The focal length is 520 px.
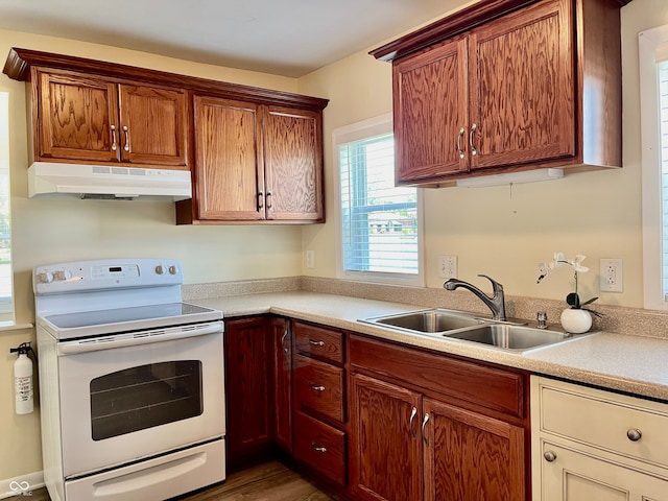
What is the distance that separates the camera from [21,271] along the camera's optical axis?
8.64 feet

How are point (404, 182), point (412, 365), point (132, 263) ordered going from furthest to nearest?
point (132, 263) → point (404, 182) → point (412, 365)

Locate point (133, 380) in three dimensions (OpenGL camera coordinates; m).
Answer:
(-0.92, -0.59, -2.36)

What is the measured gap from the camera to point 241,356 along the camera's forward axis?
2754mm

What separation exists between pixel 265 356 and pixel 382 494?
1.00 m

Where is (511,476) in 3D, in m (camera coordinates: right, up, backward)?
(0.56, -0.71, -1.63)

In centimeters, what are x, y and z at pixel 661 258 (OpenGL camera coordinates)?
(116, -3, -183)

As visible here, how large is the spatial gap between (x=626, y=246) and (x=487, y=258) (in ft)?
2.05

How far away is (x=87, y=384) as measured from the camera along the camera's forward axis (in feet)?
7.30

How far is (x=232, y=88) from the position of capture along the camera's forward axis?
2955 mm

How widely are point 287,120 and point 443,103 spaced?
51.9 inches

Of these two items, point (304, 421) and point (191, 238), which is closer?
point (304, 421)

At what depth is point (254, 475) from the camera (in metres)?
2.76

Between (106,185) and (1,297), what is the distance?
92 centimetres

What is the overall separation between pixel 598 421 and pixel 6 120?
292 centimetres

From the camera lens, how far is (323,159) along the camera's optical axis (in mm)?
3404

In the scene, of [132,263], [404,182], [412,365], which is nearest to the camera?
[412,365]

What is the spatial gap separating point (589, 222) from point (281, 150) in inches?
72.9

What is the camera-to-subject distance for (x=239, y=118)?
3.04 meters

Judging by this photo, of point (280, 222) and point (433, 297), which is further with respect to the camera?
point (280, 222)

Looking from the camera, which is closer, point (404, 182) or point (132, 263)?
point (404, 182)

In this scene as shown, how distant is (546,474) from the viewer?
153cm

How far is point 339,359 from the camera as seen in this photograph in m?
2.37
